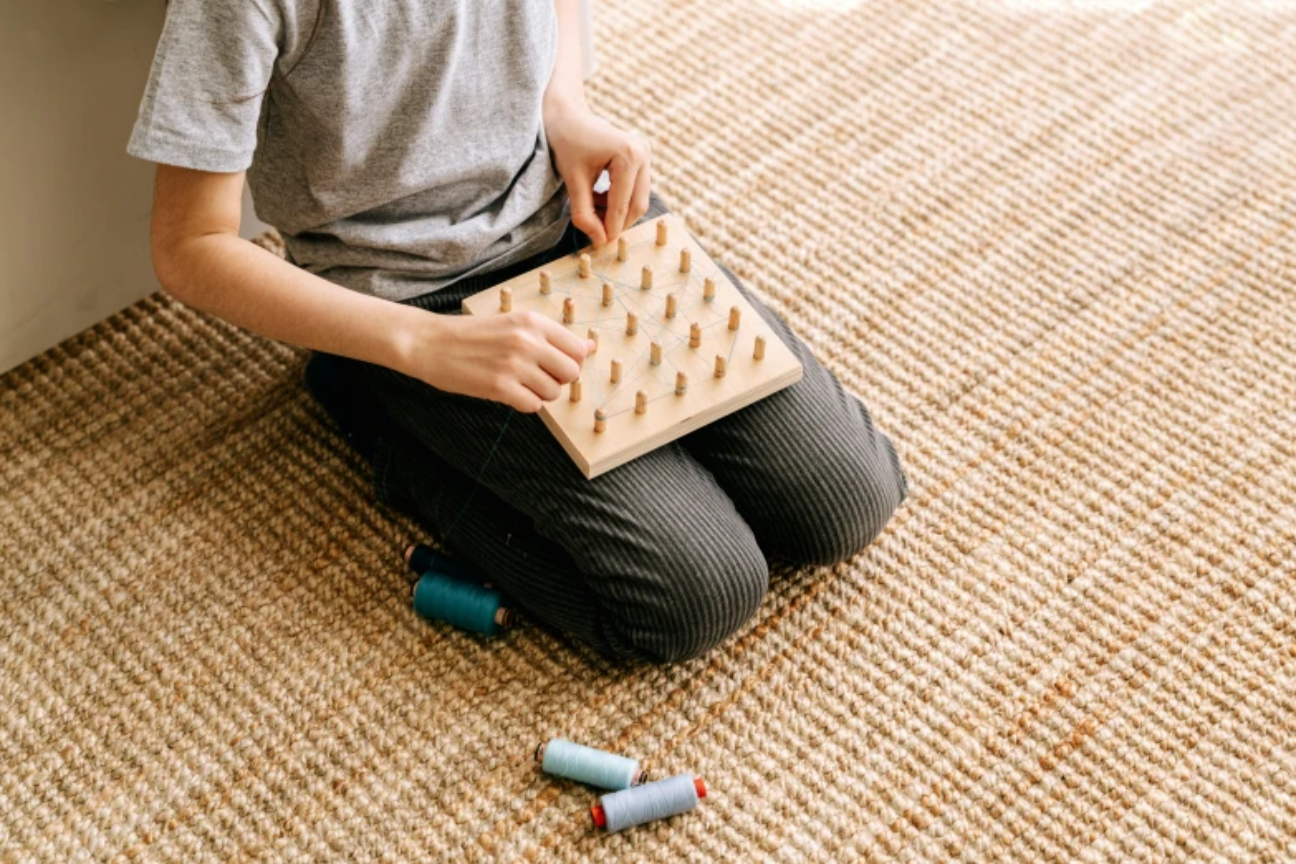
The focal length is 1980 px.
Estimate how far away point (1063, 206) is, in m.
1.544
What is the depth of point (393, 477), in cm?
131.9
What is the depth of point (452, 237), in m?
1.238
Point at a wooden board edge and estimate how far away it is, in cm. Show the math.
Position in the image: (694, 424)
Endpoints: (585, 470), (803, 371)
Apparent size = √((803 - 585)² + (470 - 371)²) = 239 px
Actual size ≈ 15.0 cm
Distance from the camera = focal length · actual size / apparent size = 1980 · 15.0 / 239 = 124.3 cm
